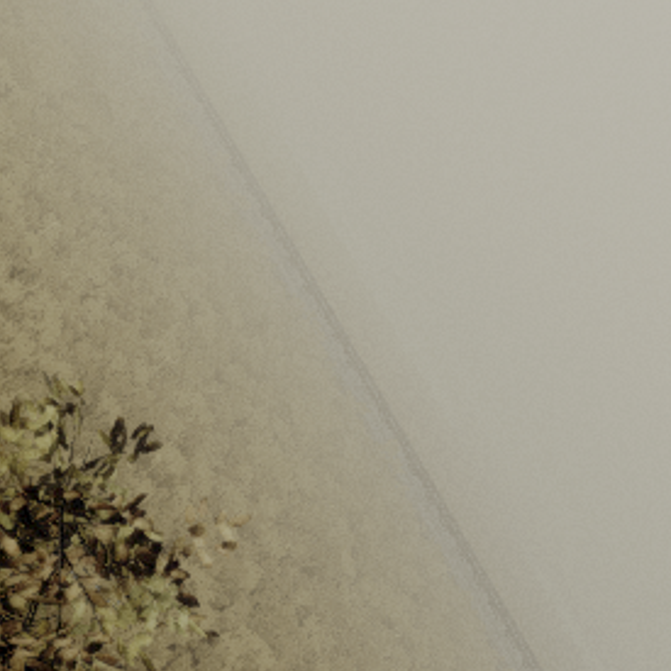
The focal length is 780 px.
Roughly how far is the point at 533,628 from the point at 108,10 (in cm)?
3130

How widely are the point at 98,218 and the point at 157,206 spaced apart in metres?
3.11

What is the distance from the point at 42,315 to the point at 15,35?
7586mm

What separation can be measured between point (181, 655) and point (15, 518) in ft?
20.4

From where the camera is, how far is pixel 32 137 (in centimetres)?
1362

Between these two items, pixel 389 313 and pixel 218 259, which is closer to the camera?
pixel 218 259

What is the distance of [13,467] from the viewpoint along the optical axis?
4372mm

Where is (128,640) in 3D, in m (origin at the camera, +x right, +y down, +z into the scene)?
(-2.20, 3.16, 9.39)

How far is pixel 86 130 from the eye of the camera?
16.6m

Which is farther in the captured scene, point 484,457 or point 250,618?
point 484,457

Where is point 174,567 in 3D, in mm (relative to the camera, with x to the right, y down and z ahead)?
(-911, 1276, 4924)

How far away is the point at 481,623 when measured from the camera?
26.8m

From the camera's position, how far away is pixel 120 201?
619 inches

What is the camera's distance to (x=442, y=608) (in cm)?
2351

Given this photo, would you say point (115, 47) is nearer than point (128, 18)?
Yes

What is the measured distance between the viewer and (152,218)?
1706 cm

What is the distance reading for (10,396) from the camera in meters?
8.93

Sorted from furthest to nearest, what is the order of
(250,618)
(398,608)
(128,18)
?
(128,18), (398,608), (250,618)

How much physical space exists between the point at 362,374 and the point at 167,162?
11931 mm

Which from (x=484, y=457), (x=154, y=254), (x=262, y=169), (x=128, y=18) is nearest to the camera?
(x=154, y=254)

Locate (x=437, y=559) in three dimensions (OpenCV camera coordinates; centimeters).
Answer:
(324, 660, 2540)
